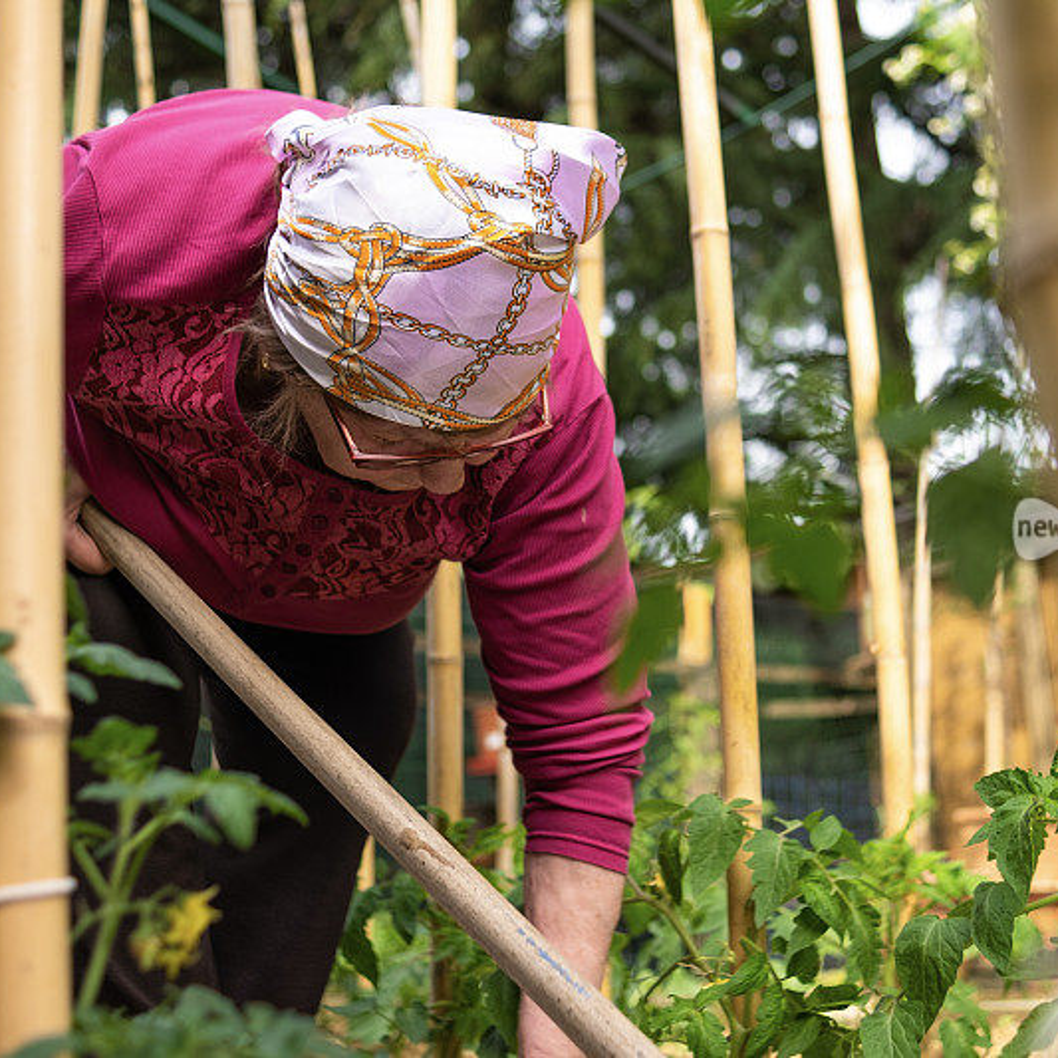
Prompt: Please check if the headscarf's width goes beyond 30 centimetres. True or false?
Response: False

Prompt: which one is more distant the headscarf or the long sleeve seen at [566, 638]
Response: The long sleeve

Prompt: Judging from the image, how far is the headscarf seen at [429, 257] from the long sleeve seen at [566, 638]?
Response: Approximately 34 centimetres

